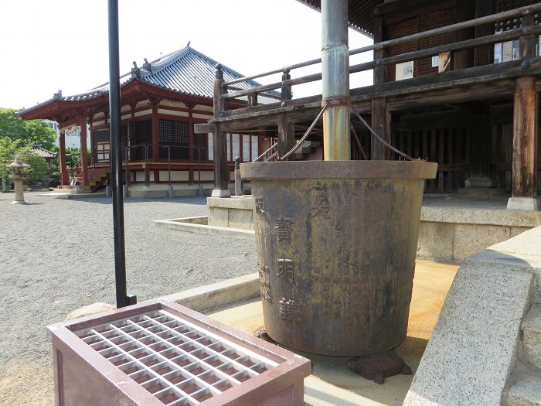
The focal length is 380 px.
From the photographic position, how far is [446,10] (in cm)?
727

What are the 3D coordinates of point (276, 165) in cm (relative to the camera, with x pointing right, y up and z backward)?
(3, 20, -203)

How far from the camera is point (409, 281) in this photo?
222cm

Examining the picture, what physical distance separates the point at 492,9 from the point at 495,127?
2105 millimetres

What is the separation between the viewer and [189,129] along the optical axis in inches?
686

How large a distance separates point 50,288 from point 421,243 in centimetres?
449

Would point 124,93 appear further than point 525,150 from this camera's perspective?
Yes

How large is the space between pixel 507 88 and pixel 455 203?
1.73 m

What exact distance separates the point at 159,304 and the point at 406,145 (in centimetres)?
814

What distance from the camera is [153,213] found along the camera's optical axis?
34.0ft

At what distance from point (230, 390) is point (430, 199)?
6.43 m

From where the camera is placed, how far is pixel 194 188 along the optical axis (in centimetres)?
1778

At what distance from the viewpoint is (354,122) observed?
8.17 metres

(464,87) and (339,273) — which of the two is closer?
(339,273)

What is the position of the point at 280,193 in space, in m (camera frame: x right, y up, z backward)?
(0.06, 0.05, -2.07)

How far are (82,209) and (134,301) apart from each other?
10.7 metres

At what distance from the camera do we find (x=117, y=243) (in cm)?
209

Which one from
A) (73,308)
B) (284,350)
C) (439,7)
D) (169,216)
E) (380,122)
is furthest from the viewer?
(169,216)

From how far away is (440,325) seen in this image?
1825 millimetres

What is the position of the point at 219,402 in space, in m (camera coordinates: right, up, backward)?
(-0.13, -0.51, -0.96)

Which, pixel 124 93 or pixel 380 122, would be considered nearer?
pixel 380 122

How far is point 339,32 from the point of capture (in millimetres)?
2363

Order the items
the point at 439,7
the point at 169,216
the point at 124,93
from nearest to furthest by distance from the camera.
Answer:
the point at 439,7 → the point at 169,216 → the point at 124,93
